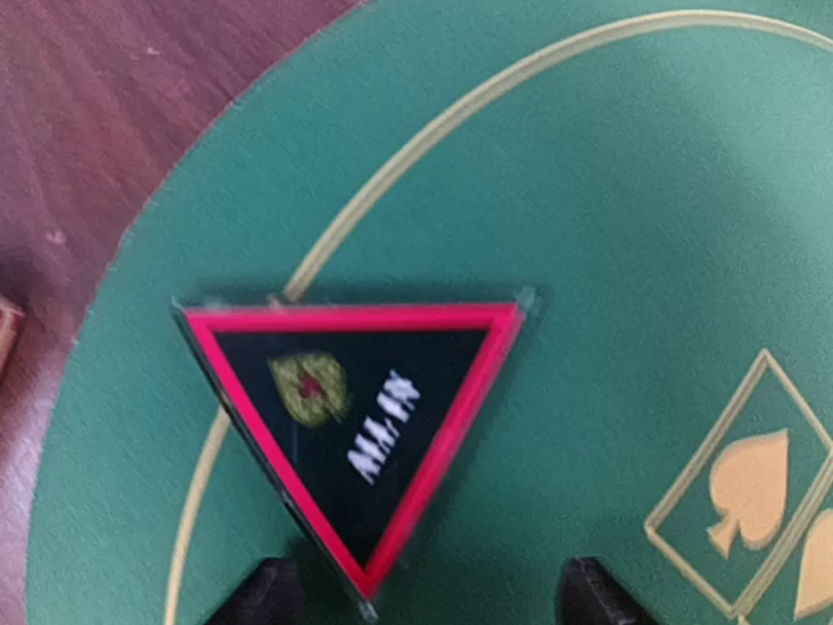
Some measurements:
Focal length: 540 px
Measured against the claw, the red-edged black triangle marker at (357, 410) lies left.
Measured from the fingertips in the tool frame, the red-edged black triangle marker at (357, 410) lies 13 mm to the left, 33 mm up and 14 mm forward.
